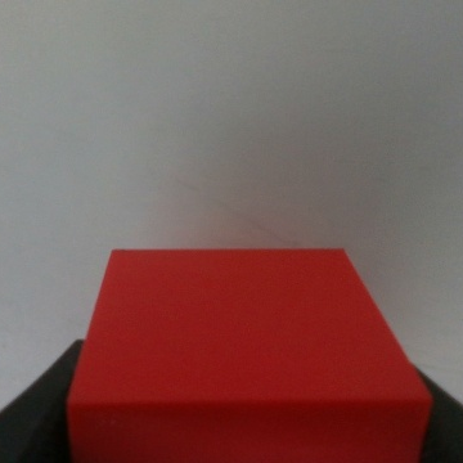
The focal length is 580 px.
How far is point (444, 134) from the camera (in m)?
0.13
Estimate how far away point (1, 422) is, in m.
0.09
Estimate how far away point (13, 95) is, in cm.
13.9
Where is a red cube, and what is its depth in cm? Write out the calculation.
Pixel: (243, 367)
Edges: (81, 356), (404, 356)
Apparent size = 404 - 81 = 323 px
Actual size ~ 4.9 cm
Depth = focal length * actual size / apparent size = 580 * 4.9 / 323 = 8.8 cm
